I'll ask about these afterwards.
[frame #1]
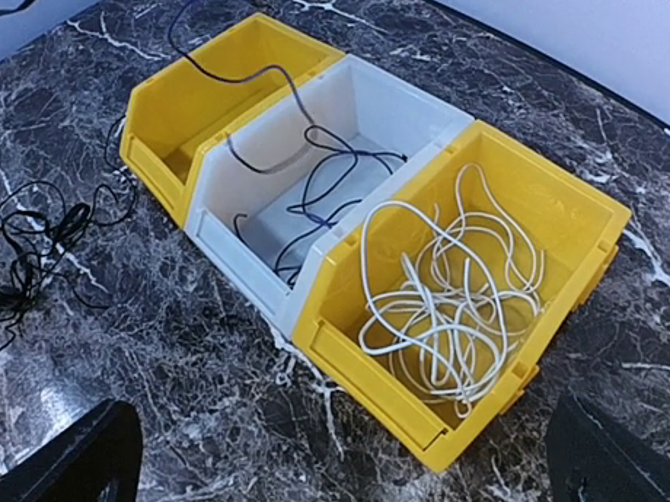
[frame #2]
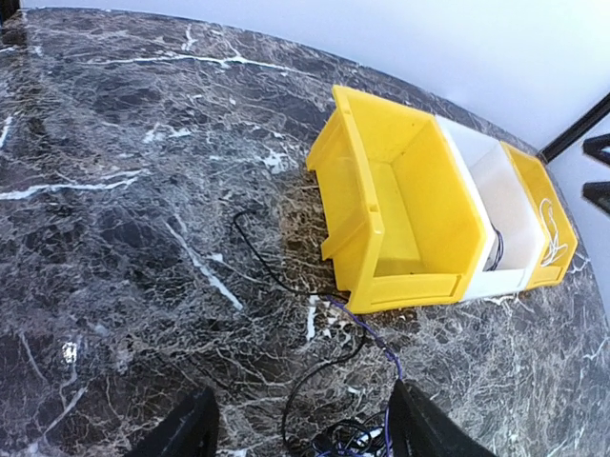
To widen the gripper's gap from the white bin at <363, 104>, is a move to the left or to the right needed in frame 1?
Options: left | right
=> left
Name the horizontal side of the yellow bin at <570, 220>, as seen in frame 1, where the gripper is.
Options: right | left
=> left
